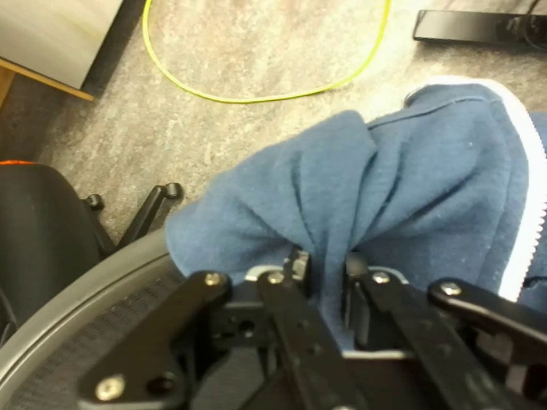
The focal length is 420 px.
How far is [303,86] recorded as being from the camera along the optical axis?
1216 millimetres

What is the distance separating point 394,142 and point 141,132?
1.37 meters

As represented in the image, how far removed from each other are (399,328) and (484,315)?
0.03m

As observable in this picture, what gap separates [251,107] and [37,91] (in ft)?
3.14

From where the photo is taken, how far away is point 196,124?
1339 millimetres

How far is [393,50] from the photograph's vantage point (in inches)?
44.48

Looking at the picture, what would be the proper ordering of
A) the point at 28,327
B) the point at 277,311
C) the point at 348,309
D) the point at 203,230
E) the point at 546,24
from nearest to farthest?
the point at 277,311, the point at 348,309, the point at 203,230, the point at 28,327, the point at 546,24

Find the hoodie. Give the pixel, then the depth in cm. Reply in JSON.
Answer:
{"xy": [322, 182], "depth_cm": 15.2}

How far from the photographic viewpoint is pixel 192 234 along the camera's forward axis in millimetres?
164

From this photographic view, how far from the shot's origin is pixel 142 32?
1.43 m

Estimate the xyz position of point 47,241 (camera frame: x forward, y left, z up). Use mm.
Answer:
(799, 450, -72)

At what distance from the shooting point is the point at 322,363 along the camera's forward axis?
0.08m

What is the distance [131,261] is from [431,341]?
17.1 centimetres

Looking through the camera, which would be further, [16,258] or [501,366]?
[16,258]

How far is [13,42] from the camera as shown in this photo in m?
1.12

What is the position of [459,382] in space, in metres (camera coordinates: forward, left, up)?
(0.079, -0.034, -0.032)

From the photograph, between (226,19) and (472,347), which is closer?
(472,347)

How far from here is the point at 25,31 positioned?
3.732 feet
